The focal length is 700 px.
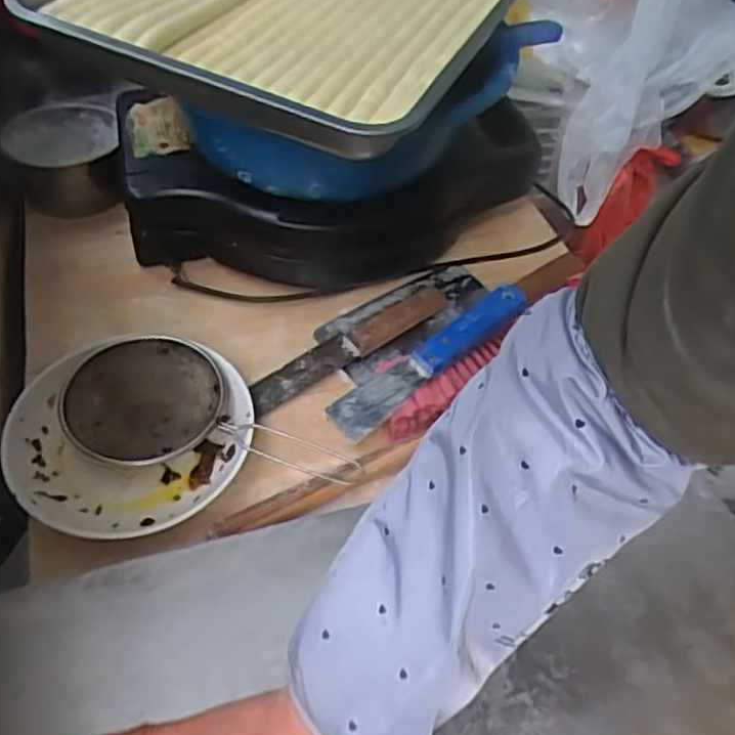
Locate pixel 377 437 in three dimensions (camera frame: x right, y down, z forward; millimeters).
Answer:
(8, 61, 609)

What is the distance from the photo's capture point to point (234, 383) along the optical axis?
616mm

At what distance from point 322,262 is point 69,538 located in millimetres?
337

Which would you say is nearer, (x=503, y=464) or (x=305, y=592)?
(x=503, y=464)

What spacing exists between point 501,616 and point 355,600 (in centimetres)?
7.3

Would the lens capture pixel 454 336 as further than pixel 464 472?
Yes

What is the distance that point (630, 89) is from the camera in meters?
1.02

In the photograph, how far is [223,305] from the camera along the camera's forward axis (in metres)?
0.71

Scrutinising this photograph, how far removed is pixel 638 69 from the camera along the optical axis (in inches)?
39.90

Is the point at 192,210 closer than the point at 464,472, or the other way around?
the point at 464,472

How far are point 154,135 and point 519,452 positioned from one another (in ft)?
1.74

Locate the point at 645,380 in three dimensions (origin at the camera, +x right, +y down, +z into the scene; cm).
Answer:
(11.4, 0.5, 28.8)

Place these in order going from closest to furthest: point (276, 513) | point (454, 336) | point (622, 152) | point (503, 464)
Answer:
point (503, 464) → point (276, 513) → point (454, 336) → point (622, 152)

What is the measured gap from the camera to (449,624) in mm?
327

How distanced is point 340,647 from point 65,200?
59.9 cm

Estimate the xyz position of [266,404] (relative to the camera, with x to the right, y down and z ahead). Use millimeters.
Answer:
(-92, 34, 635)

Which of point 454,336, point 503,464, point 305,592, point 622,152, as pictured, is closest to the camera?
point 503,464

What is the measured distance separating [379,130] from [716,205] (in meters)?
0.24

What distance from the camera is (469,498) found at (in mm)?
326

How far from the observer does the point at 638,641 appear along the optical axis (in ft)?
1.59

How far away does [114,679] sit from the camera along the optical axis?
0.44m

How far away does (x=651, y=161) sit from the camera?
1.09 metres

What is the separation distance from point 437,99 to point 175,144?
0.30 m
